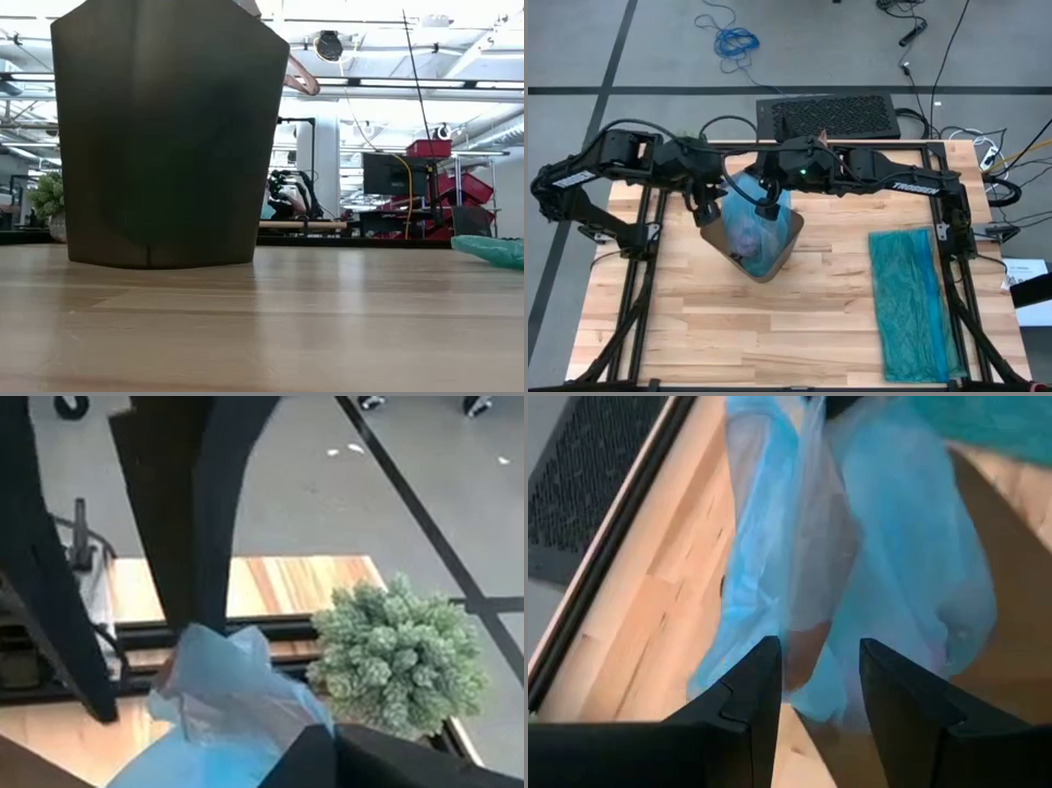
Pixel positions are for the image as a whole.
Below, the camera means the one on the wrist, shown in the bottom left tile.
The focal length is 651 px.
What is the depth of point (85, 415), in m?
2.306
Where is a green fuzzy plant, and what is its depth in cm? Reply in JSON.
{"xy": [396, 654], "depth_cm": 51.9}
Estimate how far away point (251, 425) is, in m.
0.151
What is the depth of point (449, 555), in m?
2.201
